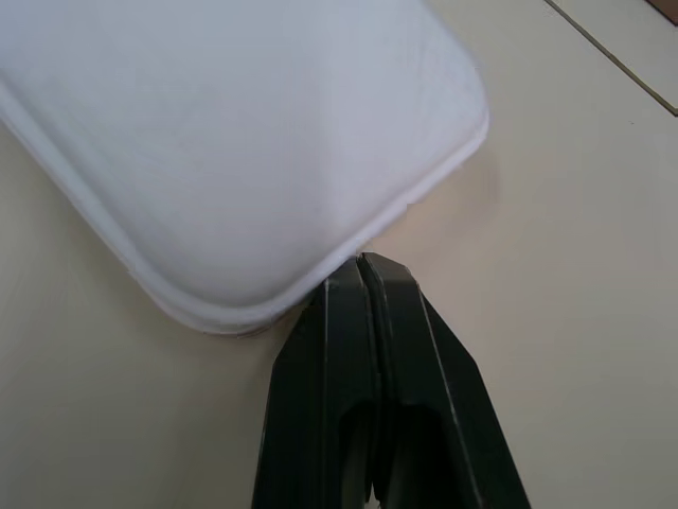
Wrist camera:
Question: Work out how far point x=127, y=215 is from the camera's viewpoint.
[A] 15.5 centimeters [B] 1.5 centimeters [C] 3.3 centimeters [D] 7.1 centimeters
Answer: D

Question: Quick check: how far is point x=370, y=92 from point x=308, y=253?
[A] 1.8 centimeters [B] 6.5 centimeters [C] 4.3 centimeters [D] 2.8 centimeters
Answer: C

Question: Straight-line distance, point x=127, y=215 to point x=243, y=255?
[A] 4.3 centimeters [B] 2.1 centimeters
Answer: B

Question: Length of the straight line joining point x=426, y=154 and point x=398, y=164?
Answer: 0.8 centimeters.

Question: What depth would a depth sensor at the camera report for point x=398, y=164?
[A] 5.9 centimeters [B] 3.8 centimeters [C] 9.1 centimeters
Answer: C

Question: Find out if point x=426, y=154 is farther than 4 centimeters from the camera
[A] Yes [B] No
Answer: A

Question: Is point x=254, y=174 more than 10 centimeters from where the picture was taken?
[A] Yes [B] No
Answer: B

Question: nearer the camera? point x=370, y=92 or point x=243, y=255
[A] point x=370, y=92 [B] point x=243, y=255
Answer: B

